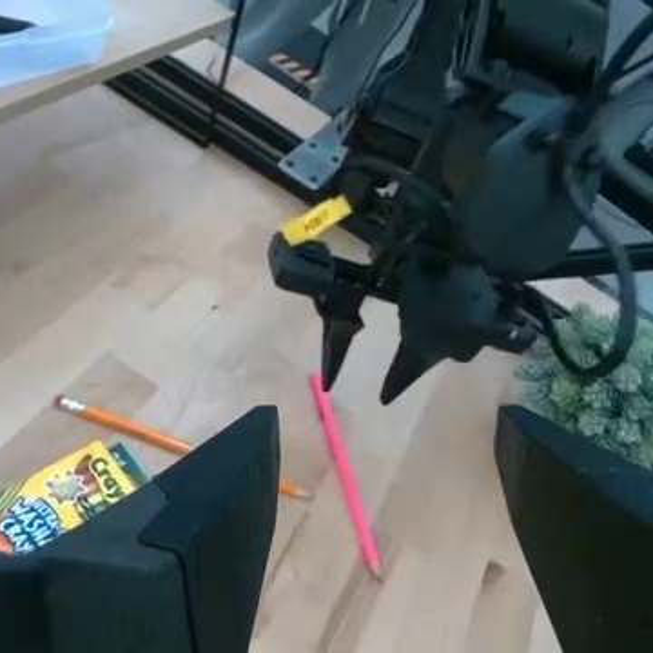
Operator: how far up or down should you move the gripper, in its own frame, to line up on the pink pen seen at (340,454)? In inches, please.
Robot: down 7in
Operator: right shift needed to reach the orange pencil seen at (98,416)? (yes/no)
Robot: no
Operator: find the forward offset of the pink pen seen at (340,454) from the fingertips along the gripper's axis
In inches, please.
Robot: 12in
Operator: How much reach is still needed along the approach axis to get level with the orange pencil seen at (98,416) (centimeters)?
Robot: 26cm
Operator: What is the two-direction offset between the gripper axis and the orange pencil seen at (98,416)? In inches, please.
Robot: left 7in; down 5in
